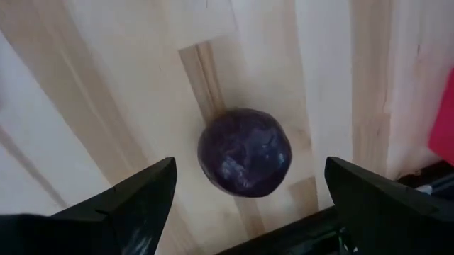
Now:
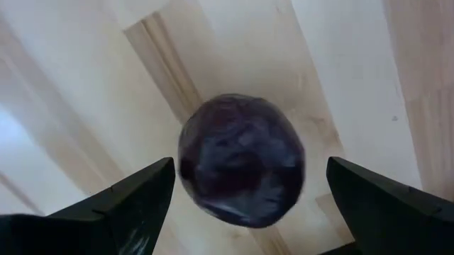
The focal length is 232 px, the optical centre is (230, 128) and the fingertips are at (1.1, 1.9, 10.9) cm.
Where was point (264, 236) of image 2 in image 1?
[247, 216]
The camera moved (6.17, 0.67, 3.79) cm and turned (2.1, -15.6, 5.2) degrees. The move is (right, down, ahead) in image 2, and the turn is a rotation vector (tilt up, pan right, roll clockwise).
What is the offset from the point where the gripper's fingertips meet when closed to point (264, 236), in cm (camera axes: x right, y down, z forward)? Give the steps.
Match in image 1: (247, 216)
Lens distortion: small
Corrected for the turn = (247, 216) rotated by (-2.1, 15.6, -5.2) degrees = (323, 227)
Parallax in x = 323 − 264 = 59 px
Pixels from centre = 323 − 230 = 93 px
Depth = (focal length × move right − pixels from centre × move ahead) / parallax = (232 × 6.17 − 93 × 3.79) / 59 = (1431.44 − 352.47) / 59 = 1078.97 / 59 = 18.3 cm
Right of the camera = (x − centre x) × depth / focal length = (264 − 230) × 18.3 / 232 = 2.7 cm
Down from the camera = (y − centre y) × depth / focal length = (236 − 128) × 18.3 / 232 = 8.5 cm
From the fingertips = (right, down, depth) − fingertips = (2.7, 8.5, 18.3) − (1.1, 1.9, 10.9) = (1.6, 6.6, 7.4) cm
Would closing now pinch that exact spot? no
